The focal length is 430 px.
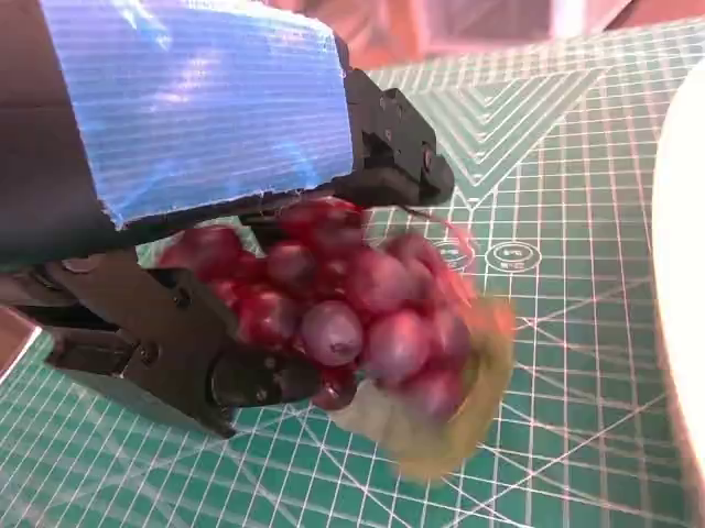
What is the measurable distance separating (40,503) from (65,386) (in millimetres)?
53

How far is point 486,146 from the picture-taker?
0.224 metres

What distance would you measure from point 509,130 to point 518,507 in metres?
0.179

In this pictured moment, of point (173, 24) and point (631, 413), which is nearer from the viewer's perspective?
point (173, 24)

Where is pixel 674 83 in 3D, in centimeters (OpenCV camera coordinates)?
(16.1, -9.1, 21.2)

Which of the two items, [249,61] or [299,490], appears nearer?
[249,61]

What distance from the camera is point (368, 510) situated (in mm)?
133

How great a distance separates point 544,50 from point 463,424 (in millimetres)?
240

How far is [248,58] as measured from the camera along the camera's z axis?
0.202 ft

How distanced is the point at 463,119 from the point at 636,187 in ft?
0.327

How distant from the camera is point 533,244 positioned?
0.581 ft

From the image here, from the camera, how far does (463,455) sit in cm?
13.4

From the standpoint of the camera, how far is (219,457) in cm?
15.9

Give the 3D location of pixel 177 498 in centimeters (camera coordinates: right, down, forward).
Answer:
(-6.2, 8.4, 15.4)

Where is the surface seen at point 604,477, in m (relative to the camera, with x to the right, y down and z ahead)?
(0.071, 0.060, 0.121)

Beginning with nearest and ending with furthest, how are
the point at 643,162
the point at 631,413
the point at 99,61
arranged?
the point at 99,61
the point at 631,413
the point at 643,162

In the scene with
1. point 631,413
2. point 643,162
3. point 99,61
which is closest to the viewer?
point 99,61

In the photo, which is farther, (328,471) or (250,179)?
(328,471)

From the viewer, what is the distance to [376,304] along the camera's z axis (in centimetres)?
11.1

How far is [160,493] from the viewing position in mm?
157

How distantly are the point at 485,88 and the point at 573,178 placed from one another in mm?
95

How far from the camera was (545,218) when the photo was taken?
0.603ft

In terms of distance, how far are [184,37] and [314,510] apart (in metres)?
0.136
